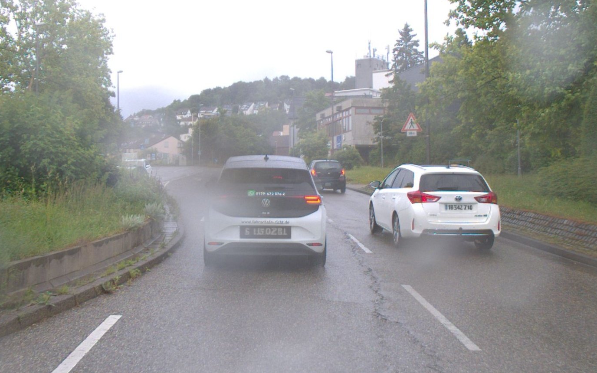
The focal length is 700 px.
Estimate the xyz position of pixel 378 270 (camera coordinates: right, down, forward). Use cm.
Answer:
(111, 112, 985)

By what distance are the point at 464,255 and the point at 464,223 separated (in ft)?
1.76

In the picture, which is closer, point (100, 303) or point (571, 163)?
point (100, 303)

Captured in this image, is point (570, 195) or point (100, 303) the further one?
point (570, 195)

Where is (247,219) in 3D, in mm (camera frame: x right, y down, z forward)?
(-661, 402, 9111)

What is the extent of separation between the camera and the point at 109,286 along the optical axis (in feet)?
25.9

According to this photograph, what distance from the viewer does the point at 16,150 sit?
1229 centimetres

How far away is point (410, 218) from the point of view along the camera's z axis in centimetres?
1173

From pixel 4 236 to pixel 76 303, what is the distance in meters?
1.53

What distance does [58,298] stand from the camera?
6.97 meters

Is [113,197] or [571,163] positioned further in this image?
[571,163]

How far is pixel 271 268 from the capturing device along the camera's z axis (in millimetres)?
9431

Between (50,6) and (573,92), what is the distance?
39.3 m

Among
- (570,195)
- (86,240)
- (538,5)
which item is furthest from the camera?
(538,5)

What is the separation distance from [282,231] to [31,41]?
176 ft

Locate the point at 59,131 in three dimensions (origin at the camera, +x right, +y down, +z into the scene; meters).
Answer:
(-4.32, -0.95, 12.61)

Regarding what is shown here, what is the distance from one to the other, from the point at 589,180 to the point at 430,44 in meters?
10.4

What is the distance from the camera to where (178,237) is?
42.1 ft

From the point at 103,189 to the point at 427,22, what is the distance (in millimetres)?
19685

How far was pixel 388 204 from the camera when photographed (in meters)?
13.7

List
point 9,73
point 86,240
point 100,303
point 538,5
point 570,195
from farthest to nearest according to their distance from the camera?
1. point 9,73
2. point 538,5
3. point 570,195
4. point 86,240
5. point 100,303

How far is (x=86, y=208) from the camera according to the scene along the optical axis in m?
11.4

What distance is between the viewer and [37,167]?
478 inches
